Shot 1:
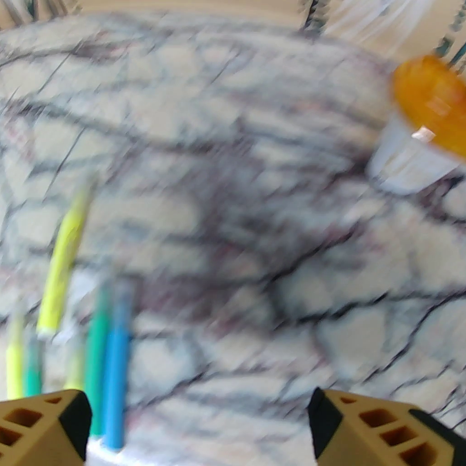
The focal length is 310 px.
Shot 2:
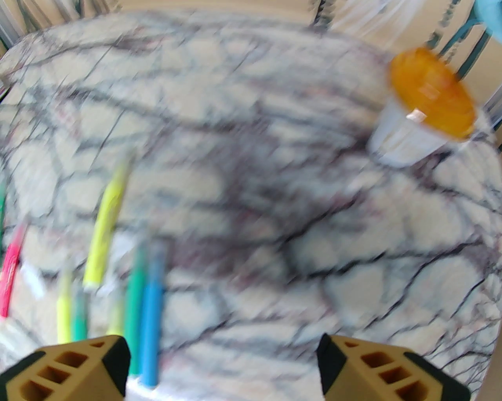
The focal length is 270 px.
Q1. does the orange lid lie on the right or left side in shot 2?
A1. right

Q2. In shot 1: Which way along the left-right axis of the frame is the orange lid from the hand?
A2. right

